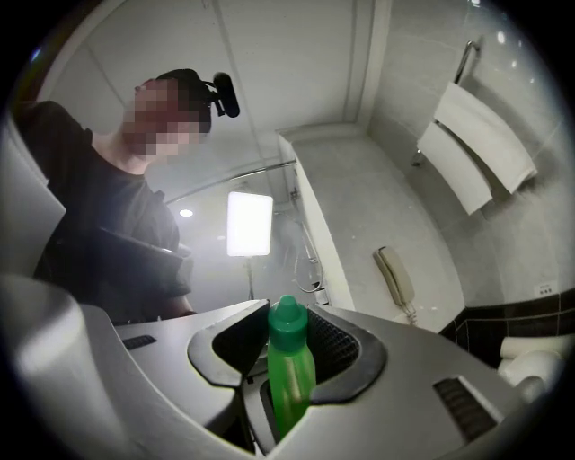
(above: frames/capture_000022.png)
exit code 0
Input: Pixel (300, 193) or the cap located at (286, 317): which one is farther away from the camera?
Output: pixel (300, 193)
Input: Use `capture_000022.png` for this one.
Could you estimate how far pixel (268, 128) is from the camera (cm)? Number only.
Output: 73.0
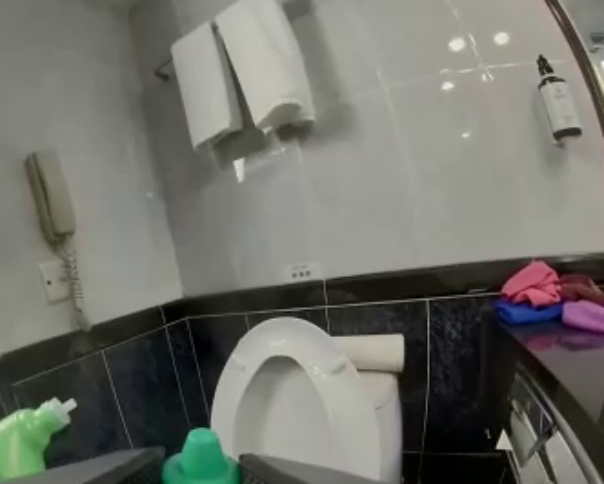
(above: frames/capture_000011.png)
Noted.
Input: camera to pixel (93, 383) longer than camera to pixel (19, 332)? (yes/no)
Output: yes
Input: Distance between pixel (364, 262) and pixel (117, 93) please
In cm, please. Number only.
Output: 89.6
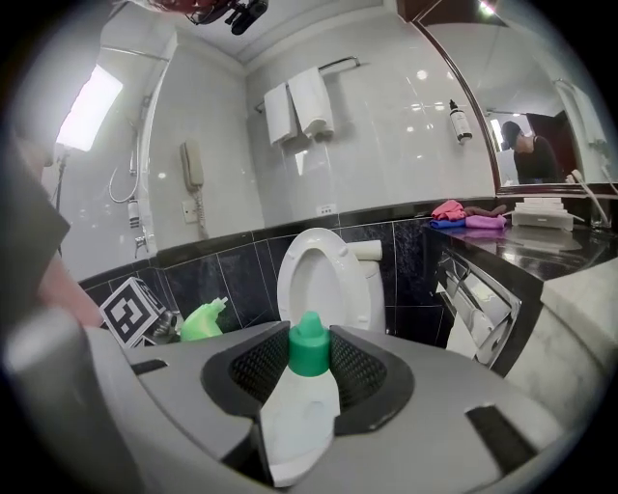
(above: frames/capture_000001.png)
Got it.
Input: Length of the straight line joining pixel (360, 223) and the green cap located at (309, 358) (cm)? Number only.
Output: 59.6
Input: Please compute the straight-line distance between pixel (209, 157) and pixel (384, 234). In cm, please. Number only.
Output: 88.0
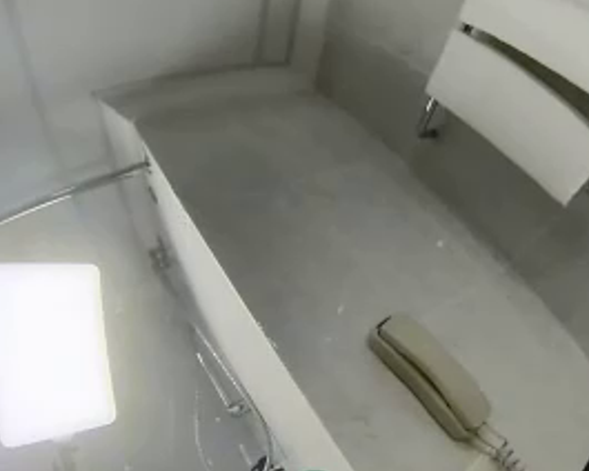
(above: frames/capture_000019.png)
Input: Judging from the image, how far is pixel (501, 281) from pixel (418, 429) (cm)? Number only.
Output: 40.5
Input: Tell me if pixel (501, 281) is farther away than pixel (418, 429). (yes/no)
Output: yes
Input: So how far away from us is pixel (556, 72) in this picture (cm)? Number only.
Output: 45.6
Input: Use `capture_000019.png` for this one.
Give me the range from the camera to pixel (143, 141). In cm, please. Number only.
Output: 80.0
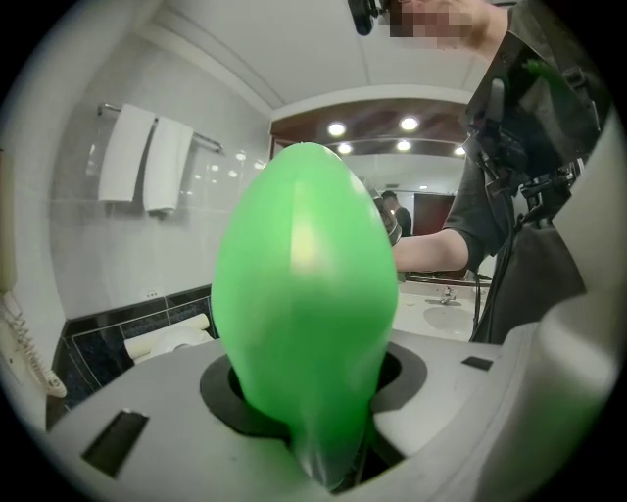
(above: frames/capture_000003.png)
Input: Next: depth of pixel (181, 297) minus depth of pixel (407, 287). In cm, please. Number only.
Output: -44.8
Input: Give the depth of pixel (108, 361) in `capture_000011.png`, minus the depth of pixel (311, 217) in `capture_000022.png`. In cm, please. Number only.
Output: -31.6
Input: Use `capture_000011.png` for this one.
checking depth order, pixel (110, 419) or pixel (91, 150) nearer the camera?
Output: pixel (110, 419)
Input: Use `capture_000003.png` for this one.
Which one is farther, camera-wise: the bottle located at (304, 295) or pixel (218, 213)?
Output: pixel (218, 213)
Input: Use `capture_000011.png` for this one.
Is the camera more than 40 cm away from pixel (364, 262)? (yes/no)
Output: yes
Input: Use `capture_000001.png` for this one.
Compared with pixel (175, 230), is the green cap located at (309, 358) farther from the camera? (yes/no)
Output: no
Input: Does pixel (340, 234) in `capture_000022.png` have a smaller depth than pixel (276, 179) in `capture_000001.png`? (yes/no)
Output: yes
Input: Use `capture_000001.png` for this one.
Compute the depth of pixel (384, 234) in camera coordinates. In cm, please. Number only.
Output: 57.7
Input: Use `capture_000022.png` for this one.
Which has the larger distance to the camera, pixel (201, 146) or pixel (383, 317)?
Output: pixel (201, 146)
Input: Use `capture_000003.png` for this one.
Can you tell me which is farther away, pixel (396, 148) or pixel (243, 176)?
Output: pixel (396, 148)
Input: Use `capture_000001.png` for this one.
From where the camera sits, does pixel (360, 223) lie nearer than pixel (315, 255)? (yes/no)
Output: no
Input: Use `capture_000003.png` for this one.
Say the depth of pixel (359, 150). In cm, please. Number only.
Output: 116.5
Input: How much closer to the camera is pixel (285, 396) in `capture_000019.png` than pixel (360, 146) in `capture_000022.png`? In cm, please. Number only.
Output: 23.2
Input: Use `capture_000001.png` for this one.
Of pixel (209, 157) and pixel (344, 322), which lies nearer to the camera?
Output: pixel (344, 322)
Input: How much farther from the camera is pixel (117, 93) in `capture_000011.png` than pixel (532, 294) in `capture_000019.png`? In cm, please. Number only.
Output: 9.7
